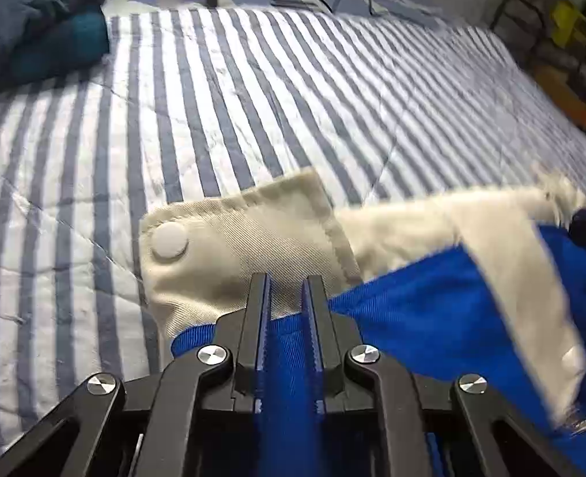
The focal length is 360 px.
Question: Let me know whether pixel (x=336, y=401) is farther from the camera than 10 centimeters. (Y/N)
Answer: N.

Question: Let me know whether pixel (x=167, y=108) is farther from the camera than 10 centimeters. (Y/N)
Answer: Y.

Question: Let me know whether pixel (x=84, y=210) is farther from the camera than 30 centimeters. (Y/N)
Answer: N.

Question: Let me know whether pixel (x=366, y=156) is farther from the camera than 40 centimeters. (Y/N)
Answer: N.

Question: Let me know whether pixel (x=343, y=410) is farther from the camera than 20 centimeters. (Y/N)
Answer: N.

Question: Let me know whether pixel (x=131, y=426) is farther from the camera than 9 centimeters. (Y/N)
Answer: N.

